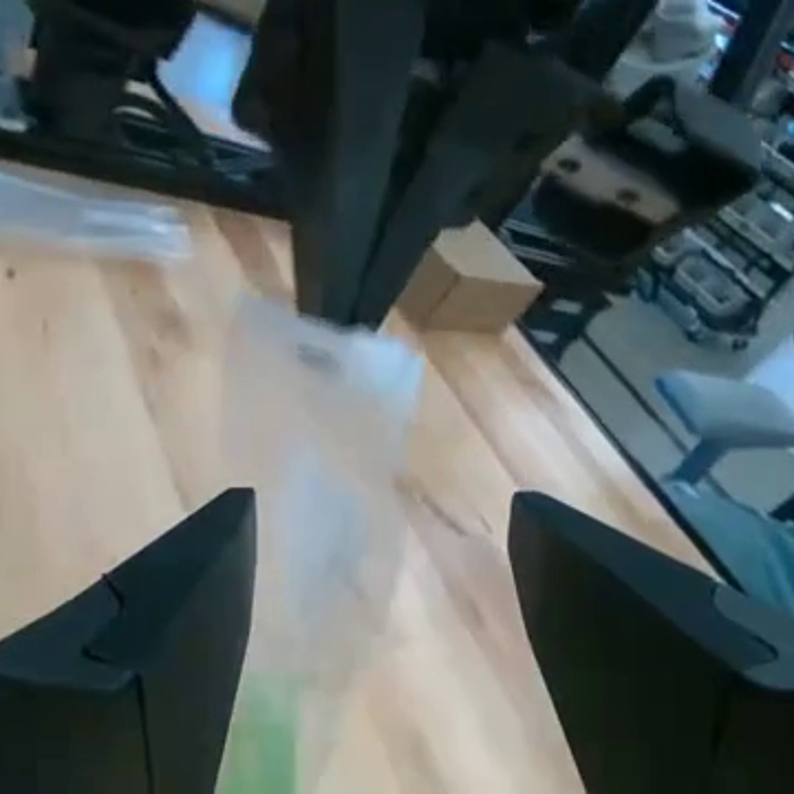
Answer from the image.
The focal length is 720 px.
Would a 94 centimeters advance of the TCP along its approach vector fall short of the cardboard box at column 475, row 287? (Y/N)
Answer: N
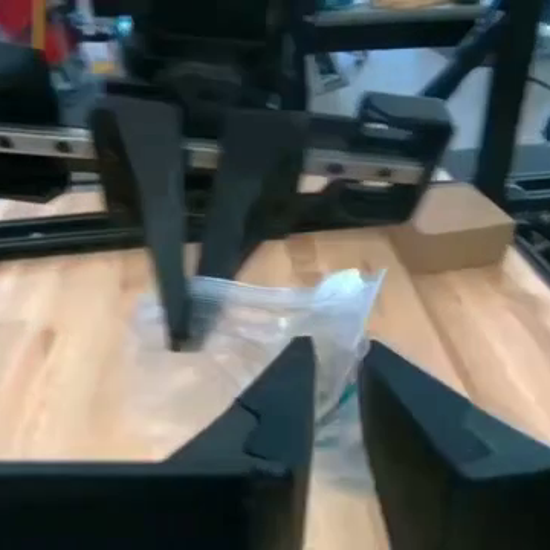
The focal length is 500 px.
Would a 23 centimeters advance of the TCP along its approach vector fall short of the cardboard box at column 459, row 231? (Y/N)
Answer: Y
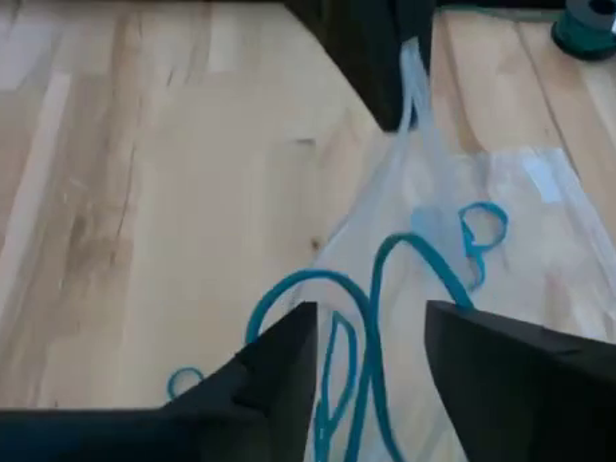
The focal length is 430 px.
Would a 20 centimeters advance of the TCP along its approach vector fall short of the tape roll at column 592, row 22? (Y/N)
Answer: Y
